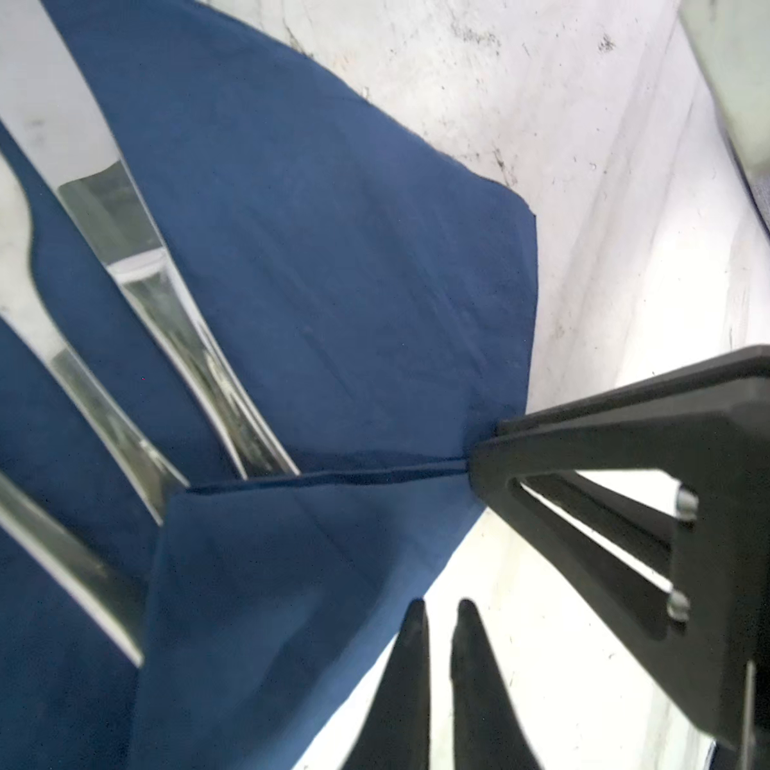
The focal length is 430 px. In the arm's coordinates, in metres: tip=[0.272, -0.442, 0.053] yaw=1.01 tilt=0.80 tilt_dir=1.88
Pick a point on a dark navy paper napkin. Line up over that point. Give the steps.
Dark navy paper napkin: pixel (357, 258)
Spot straight below the gripper: (389, 594)
Gap right in the picture ≈ -0.010 m
Gap up in the picture ≈ 0.084 m
Picture right, in the arm's axes = (cos(yaw), sin(yaw)) = (cos(1.01), sin(1.01)) = (0.532, 0.847)
Picture up, in the arm's axes = (-sin(yaw), cos(yaw)) = (-0.847, 0.532)
Move = gap right · picture right + gap up · picture up = -0.010 · (0.532, 0.847) + 0.084 · (-0.847, 0.532) = (-0.076, 0.036) m
New position = tip + move = (0.272, -0.442) + (-0.076, 0.036) = (0.196, -0.406) m
Distance to move = √((-0.076)² + 0.036²) = 0.084 m
Lined up to begin with (within 0.02 m)? 0.084 ≥ 0.02, so no
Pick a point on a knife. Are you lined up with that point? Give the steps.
Knife: pixel (2, 36)
Spot straight below the gripper: (389, 594)
Gap right in the picture ≈ -0.082 m
Gap up in the picture ≈ 0.109 m
Picture right, in the arm's axes = (cos(yaw), sin(yaw)) = (cos(1.01), sin(1.01)) = (0.532, 0.847)
Picture up, in the arm's axes = (-sin(yaw), cos(yaw)) = (-0.847, 0.532)
Move = gap right · picture right + gap up · picture up = -0.082 · (0.532, 0.847) + 0.109 · (-0.847, 0.532) = (-0.136, -0.011) m
New position = tip + move = (0.272, -0.442) + (-0.136, -0.011) = (0.136, -0.453) m
Distance to move = √((-0.136)² + (-0.011)²) = 0.136 m
Lined up (within 0.02 m)? 0.136 ≥ 0.02, so no
